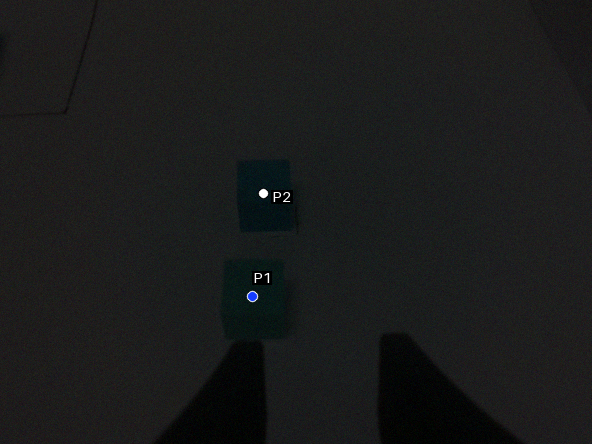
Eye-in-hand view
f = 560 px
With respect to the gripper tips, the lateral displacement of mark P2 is 0.7 inches to the left.
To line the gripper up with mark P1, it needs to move 1.0 inches to the left.
